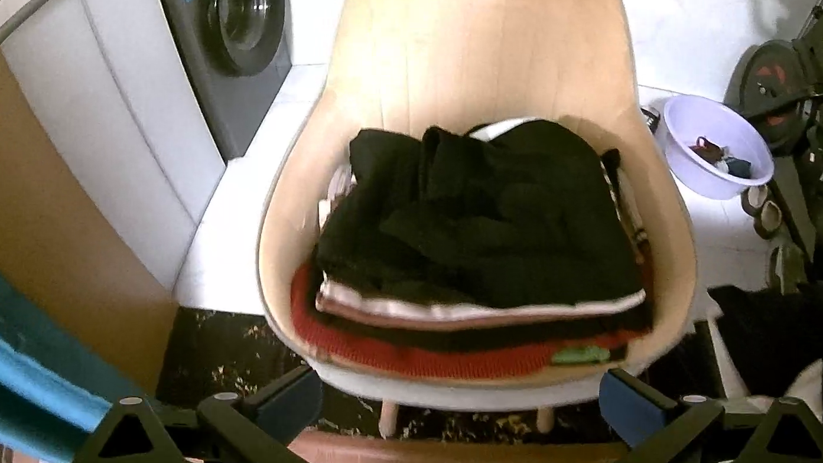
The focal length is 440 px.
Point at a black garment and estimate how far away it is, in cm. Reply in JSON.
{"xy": [507, 221], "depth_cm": 52.1}
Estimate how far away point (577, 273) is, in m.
0.487
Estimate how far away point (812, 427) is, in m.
0.065
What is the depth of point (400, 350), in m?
0.528
